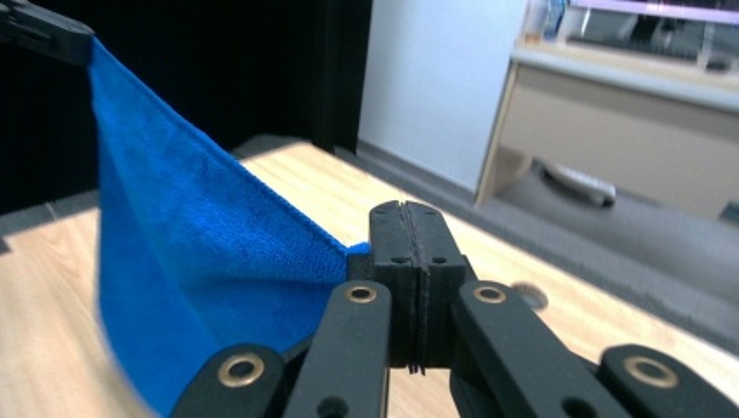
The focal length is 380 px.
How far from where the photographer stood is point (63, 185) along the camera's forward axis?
4.670 feet

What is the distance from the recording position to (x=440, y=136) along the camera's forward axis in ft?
5.858

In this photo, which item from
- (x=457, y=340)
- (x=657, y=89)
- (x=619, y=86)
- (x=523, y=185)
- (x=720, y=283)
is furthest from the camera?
(x=523, y=185)

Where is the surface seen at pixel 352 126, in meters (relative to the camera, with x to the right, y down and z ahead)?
(-0.074, -0.391, 1.803)

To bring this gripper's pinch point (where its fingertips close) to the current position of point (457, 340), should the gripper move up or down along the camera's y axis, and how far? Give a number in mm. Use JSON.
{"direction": "down", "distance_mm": 19}

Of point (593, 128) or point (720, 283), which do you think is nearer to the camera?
point (593, 128)

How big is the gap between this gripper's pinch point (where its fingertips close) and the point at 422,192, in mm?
1761

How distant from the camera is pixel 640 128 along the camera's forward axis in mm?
1260

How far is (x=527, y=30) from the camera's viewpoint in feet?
4.627

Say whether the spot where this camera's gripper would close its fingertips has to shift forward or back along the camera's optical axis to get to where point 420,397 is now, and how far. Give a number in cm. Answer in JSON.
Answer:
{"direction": "forward", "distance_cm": 25.3}

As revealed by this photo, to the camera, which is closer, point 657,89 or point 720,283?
point 657,89

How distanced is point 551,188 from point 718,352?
1.654 metres

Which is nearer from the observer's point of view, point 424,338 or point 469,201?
point 424,338

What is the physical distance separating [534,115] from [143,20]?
1422mm

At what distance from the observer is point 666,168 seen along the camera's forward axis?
125.3 cm

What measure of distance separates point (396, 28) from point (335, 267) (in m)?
1.793

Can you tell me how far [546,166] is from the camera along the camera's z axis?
202.7 cm

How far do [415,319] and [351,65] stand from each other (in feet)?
5.601

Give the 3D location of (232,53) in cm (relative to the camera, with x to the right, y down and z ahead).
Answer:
(-52.7, -60.4, 146.4)

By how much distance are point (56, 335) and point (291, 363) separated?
1.521 ft

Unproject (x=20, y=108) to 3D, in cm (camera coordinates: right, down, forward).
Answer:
(-113.9, -32.6, 123.1)

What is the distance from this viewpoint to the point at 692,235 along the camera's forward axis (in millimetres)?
1712

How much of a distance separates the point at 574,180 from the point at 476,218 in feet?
1.976

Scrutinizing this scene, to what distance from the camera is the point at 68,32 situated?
24.3 cm

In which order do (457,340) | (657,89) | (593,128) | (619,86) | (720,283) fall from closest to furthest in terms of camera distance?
(457,340)
(657,89)
(619,86)
(593,128)
(720,283)

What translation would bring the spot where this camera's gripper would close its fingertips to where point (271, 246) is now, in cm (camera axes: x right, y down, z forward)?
(-5.1, 1.0, 5.2)

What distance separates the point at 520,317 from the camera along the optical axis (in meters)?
0.063
